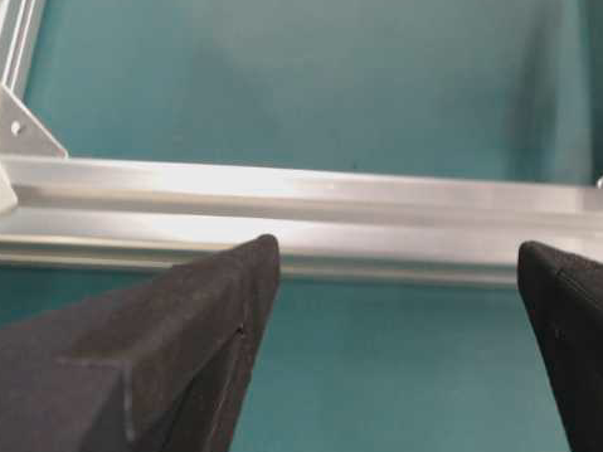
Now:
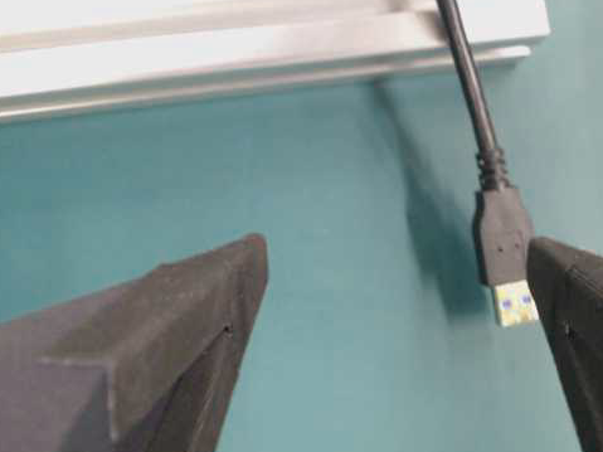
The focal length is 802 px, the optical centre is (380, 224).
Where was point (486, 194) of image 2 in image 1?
out of view
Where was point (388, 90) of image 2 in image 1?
out of view
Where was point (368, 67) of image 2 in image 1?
hidden
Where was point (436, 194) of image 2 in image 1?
out of view
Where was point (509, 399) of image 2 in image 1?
out of view
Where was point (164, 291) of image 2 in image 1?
on the gripper
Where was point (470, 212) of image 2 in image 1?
out of view
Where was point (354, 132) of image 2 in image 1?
hidden
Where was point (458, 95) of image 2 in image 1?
out of view
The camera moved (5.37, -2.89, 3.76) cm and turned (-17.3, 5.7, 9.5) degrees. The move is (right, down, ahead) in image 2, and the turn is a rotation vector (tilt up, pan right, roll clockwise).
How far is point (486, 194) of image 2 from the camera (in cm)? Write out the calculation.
Match in image 1: out of view, so can't triangulate
Estimated depth ≈ 22.6 cm
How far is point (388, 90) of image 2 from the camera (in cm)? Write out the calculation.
Match in image 1: out of view, so can't triangulate
Estimated depth ≈ 25.2 cm
